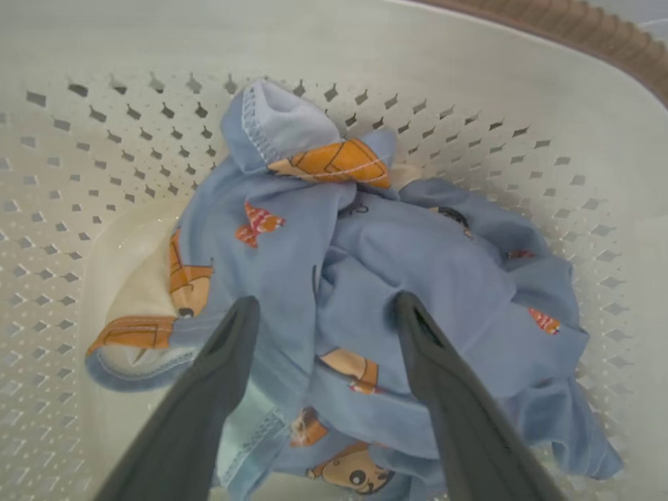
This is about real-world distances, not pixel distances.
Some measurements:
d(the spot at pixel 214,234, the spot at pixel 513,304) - 0.115 meters
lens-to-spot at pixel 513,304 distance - 0.130 meters
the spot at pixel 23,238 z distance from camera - 0.125 meters
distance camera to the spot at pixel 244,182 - 0.129 meters
